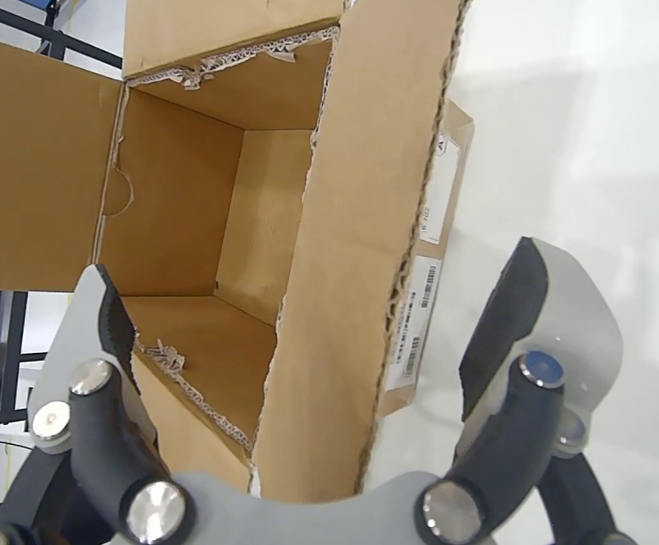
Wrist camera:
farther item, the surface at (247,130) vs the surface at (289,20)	The surface at (247,130)
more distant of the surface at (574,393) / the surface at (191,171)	The surface at (191,171)
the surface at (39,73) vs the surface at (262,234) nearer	The surface at (39,73)
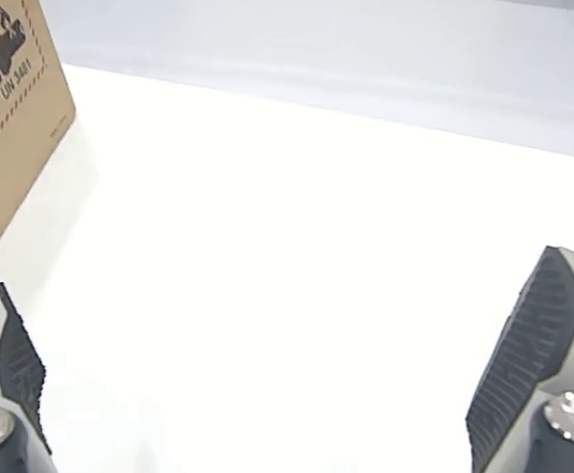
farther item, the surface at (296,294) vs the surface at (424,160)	The surface at (424,160)
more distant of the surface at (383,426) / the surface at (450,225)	The surface at (450,225)
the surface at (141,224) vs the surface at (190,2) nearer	The surface at (141,224)
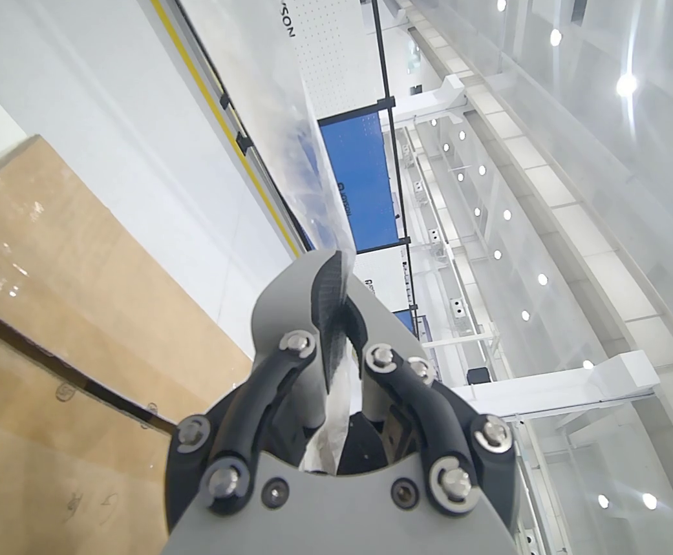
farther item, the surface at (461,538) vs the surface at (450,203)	The surface at (450,203)
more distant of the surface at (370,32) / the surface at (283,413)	The surface at (370,32)
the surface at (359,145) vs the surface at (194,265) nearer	The surface at (194,265)
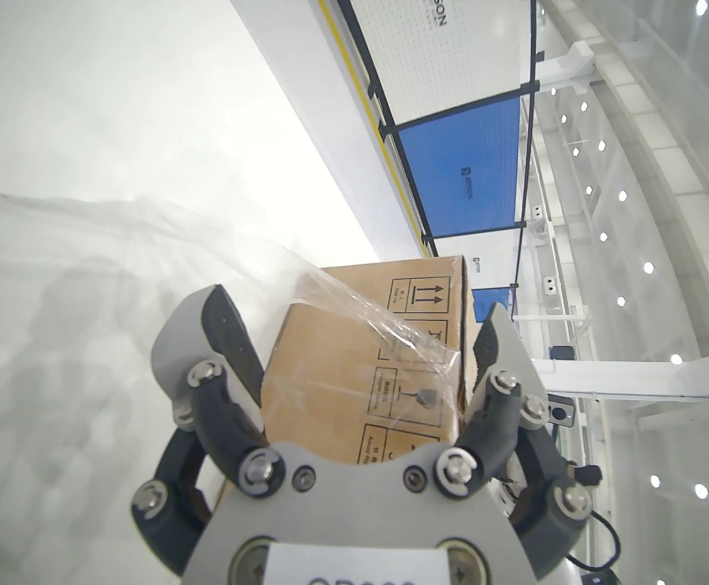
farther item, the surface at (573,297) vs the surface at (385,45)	The surface at (573,297)
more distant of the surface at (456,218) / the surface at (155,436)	The surface at (456,218)
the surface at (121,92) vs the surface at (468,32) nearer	The surface at (121,92)
